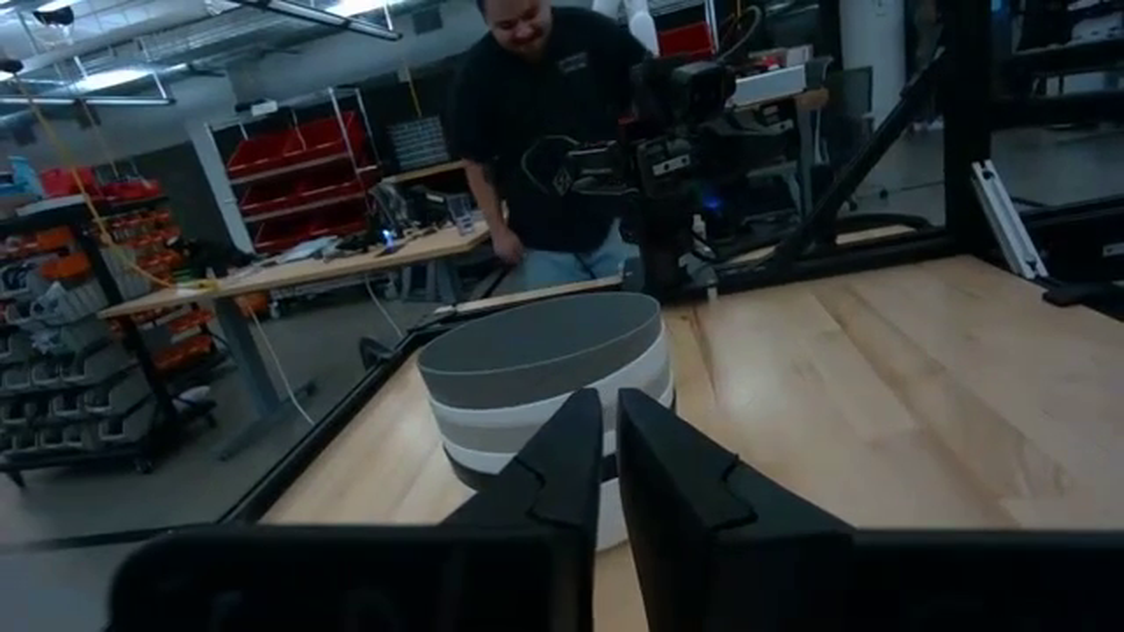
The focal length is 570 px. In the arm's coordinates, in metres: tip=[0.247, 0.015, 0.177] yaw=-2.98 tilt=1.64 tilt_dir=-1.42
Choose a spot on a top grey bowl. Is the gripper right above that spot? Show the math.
Top grey bowl: pixel (533, 332)
Where the gripper would land: below the picture
Error right in the picture ~ -0.051 m
Error up in the picture ~ 0.303 m
Picture right, in the arm's axes = (cos(yaw), sin(yaw)) = (cos(-2.98), sin(-2.98)) = (-0.987, -0.161)
Picture up, in the arm's axes = (-sin(yaw), cos(yaw)) = (0.161, -0.987)
Move = error right * picture right + error up * picture up = -0.051 * (-0.987, -0.161) + 0.303 * (0.161, -0.987) = (0.099, -0.291) m
Goal = tip + move = (0.247, 0.015) + (0.099, -0.291) = (0.346, -0.276) m
Length of the move = sqrt(0.099**2 + (-0.291)**2) = 0.307 m
Lined up (within 0.02 m)? 0.307 >= 0.02, so no
